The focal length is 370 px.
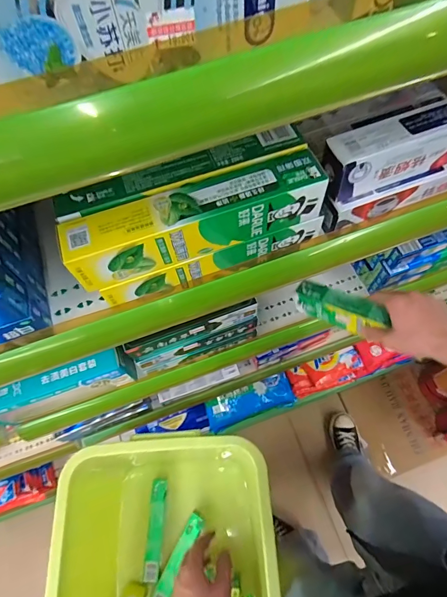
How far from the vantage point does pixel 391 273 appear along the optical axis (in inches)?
24.51

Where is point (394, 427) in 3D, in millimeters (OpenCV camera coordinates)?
(627, 475, 1363)

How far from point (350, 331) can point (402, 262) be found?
6.18 inches

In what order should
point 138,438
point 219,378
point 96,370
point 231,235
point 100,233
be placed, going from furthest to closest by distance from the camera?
point 219,378
point 138,438
point 96,370
point 231,235
point 100,233

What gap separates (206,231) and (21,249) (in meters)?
0.21

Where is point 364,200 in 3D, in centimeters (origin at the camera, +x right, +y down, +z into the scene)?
(14.8, -10.2, 38.7)

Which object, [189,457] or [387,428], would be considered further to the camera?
[387,428]

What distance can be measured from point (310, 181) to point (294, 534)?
3.764 feet

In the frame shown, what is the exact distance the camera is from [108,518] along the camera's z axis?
81.8 centimetres

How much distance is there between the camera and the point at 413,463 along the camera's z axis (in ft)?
4.40

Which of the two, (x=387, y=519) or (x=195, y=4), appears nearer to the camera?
(x=195, y=4)

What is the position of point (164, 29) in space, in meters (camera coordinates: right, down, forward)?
(-0.028, -0.126, 0.173)

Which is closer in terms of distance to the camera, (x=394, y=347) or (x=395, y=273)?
(x=394, y=347)

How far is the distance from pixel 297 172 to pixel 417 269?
419 mm

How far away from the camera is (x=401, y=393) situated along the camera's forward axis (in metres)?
1.36

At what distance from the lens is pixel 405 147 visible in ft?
1.18

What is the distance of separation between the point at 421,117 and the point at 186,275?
0.917ft

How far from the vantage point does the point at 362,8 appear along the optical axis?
19.9cm

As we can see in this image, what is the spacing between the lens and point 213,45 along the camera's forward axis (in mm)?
188

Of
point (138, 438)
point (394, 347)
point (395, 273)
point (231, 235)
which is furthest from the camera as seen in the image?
point (138, 438)

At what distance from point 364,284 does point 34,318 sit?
57.4cm

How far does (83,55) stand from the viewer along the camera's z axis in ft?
0.56

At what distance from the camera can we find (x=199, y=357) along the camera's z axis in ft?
2.15
